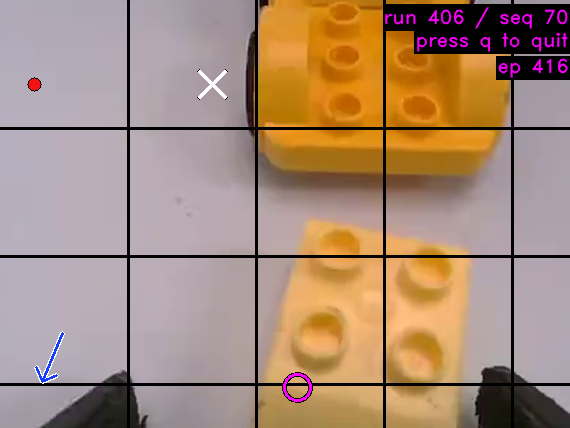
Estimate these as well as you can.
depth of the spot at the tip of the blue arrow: 11 centimetres.
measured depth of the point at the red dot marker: 15 centimetres.
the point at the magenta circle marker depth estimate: 9 centimetres.
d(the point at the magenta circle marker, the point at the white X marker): 10 centimetres.
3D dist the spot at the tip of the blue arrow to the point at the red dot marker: 9 centimetres.
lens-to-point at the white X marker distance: 15 centimetres.
